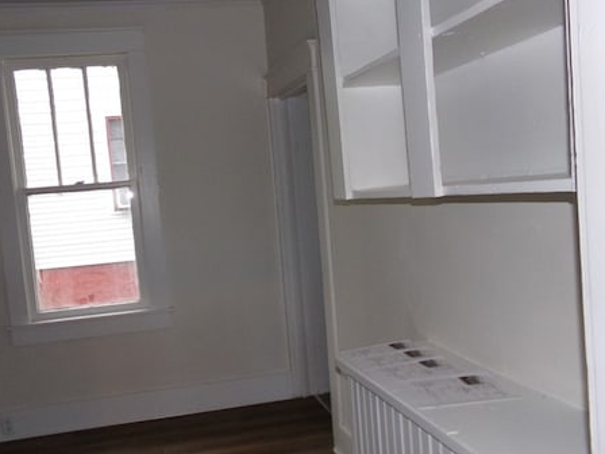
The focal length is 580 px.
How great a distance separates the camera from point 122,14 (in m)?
3.68

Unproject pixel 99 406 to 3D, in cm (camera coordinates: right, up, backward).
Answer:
(-136, -120, -377)

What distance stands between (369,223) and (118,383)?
2.20 m

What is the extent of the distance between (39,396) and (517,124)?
3.39 m

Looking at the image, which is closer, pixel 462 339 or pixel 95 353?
pixel 462 339

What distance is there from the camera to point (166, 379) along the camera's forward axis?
3.89 metres

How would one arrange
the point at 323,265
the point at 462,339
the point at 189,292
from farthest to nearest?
1. the point at 189,292
2. the point at 323,265
3. the point at 462,339

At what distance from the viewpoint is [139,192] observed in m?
3.75

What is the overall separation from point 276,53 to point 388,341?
6.77 feet

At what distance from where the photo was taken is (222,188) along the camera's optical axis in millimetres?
3925

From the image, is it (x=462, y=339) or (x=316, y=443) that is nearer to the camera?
(x=462, y=339)

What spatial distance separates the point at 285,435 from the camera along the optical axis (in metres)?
3.49

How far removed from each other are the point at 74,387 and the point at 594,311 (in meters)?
3.67

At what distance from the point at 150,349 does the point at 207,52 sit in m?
2.02

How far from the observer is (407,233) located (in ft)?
7.46

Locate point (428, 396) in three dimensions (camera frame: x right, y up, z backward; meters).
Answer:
(0.34, -0.46, -1.59)

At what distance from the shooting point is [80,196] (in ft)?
12.1

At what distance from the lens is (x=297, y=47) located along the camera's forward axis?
129 inches

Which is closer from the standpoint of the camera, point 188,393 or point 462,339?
point 462,339

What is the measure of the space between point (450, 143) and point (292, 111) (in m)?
2.27

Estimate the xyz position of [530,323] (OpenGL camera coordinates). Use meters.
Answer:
(0.60, -0.26, -1.59)

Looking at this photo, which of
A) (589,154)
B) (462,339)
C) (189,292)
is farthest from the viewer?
(189,292)

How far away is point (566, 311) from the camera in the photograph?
1463 millimetres
